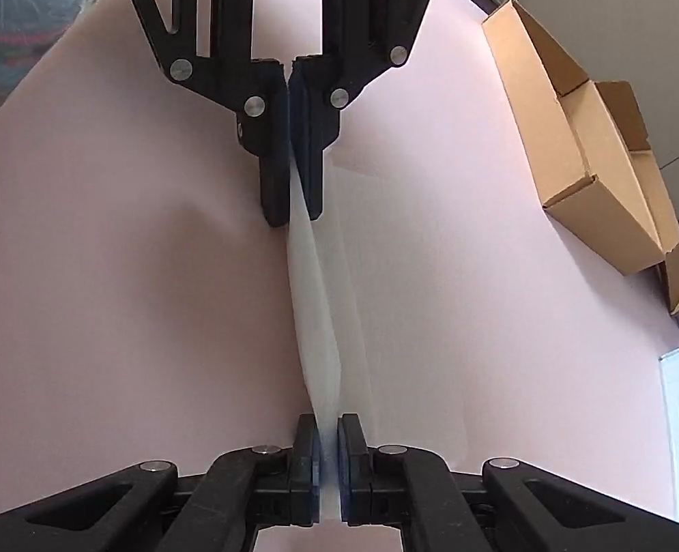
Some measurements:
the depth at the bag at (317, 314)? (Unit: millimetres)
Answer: 172
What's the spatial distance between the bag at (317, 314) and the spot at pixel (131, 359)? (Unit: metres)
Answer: 0.065
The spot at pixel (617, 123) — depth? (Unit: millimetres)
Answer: 576
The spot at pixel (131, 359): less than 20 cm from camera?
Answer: yes
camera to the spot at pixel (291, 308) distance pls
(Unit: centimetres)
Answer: 17.6
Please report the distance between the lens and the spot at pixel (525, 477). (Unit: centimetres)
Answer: 8.4
